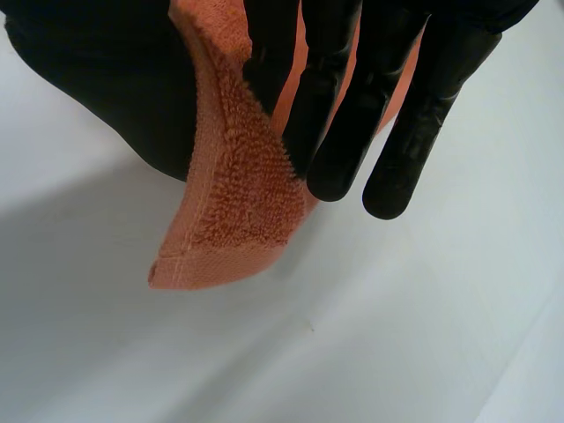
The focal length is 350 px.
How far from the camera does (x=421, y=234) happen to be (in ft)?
0.89

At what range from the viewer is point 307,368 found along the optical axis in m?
0.23

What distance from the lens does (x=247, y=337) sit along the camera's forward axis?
21.5 cm

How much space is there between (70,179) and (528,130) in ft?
1.38

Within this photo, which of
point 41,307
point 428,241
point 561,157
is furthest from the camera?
point 561,157

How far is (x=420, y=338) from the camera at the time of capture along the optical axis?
25.8cm

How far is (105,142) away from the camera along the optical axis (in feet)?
0.66

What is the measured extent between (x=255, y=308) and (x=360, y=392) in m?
0.10

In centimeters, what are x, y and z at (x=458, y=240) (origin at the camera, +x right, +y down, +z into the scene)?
(14.7, 2.6, 28.3)

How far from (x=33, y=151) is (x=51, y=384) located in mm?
124

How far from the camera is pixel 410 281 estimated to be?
0.26 meters

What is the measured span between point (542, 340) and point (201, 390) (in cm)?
29.7

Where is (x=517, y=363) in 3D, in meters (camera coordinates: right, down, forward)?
(0.202, 0.131, 0.290)

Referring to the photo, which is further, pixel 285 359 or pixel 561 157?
pixel 561 157

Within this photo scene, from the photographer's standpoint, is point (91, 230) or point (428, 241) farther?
point (428, 241)

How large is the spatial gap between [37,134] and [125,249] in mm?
80

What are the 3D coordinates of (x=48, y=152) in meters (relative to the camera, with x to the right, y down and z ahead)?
(-0.127, -0.031, 0.191)

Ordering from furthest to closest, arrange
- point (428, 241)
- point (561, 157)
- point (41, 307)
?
1. point (561, 157)
2. point (428, 241)
3. point (41, 307)

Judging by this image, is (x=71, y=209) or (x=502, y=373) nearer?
(x=71, y=209)

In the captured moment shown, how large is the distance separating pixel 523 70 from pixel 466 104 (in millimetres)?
130

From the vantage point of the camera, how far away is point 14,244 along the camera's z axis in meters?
0.18

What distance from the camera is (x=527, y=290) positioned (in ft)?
1.00

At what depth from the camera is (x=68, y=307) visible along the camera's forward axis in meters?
0.18
